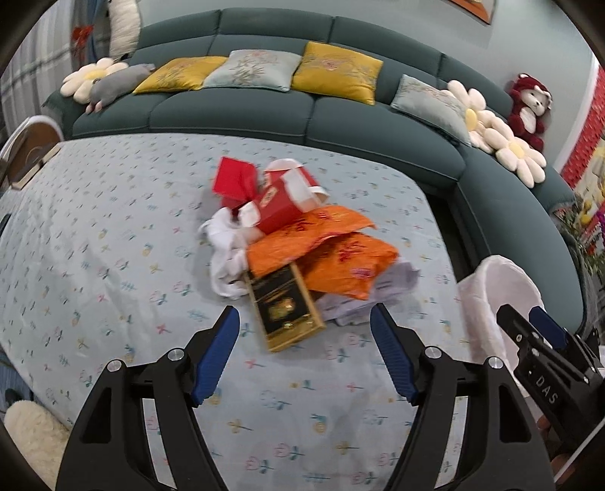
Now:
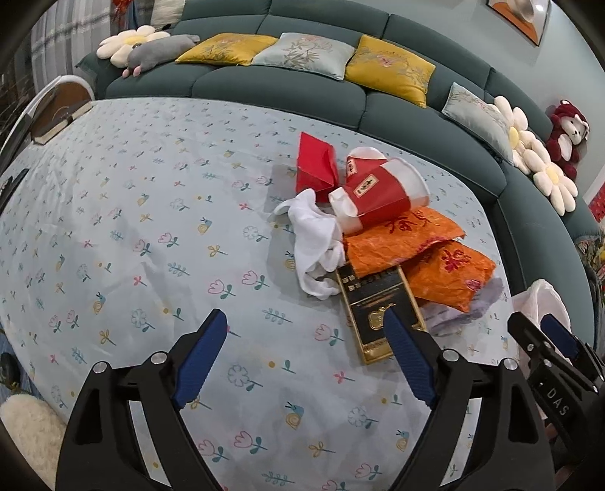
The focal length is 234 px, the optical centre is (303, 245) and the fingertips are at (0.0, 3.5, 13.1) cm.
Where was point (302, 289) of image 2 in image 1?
[216, 292]
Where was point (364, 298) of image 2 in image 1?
[265, 295]
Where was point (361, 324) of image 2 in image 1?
[264, 317]
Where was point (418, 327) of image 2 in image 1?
[309, 317]
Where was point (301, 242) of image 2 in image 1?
[213, 253]
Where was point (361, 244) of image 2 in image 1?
[259, 249]
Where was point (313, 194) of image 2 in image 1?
[228, 211]
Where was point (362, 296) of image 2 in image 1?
[264, 293]
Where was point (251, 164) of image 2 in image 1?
[185, 192]
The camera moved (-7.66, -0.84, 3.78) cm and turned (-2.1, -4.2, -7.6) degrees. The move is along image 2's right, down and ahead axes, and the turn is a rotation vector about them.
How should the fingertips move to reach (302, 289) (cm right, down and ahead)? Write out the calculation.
Same point in image 1: (216, 292)
Lens distortion: too large to triangulate
Depth ~ 20.3 cm
Right of the camera = (x - centre x) * depth / focal length = (302 - 303) * 20.3 / 234 = -0.1 cm
Down from the camera = (y - centre y) * depth / focal length = (289 - 245) * 20.3 / 234 = 3.8 cm
Offset = (right, down, depth) - fingertips = (-0.1, 3.8, 20.3) - (0.0, 3.5, 13.1) = (-0.1, 0.3, 7.2) cm
Between the fingers? no
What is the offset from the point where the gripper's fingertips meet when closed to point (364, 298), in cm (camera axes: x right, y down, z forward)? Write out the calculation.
Same point in image 1: (265, 295)
Lens distortion: small
With the camera's turn undone = (265, 295) rotated by (2.1, 4.2, 7.6) degrees = (277, 281)
Disparity in x = 277 - 364 = -87 px
Pixels from centre = 277 - 303 = -26 px
Depth = (focal length * move right - pixels from centre * move ahead) / disparity = (234 * (-7.66) - (-26) * 3.78) / (-87) = (-1792.44 - (-98.28)) / (-87) = -1694.16 / (-87) = 19.5 cm
Right of the camera ~ 5.3 cm
Down from the camera ~ 4.6 cm
Offset = (right, down, depth) - fingertips = (5.3, 4.6, 19.5) - (0.0, 3.5, 13.1) = (5.3, 1.1, 6.4) cm
Between the fingers? no
